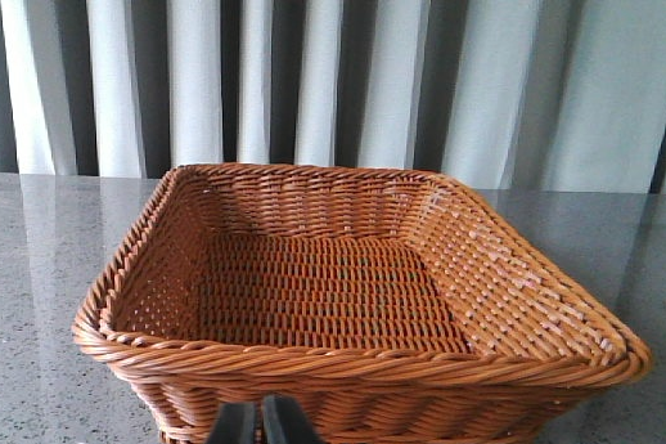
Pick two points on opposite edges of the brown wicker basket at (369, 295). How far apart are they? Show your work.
True size ≈ 24.0 cm
Edges: (85, 301), (623, 324)
Size in the image = √((623 - 85)² + (324 - 301)²) = 538 px
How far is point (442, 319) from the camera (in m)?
0.41
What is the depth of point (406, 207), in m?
0.55
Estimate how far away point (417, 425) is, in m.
0.28
